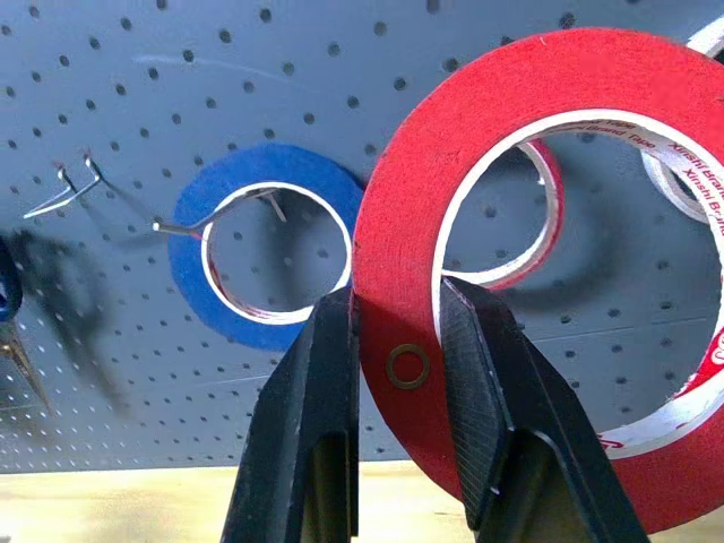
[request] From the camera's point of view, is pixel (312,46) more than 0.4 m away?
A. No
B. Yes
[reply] A
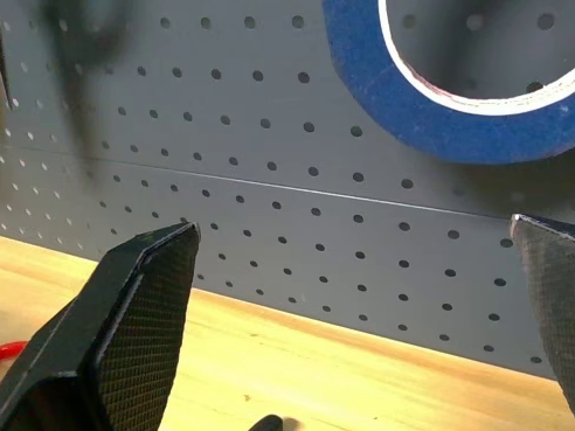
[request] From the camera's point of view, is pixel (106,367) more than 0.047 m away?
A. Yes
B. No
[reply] A
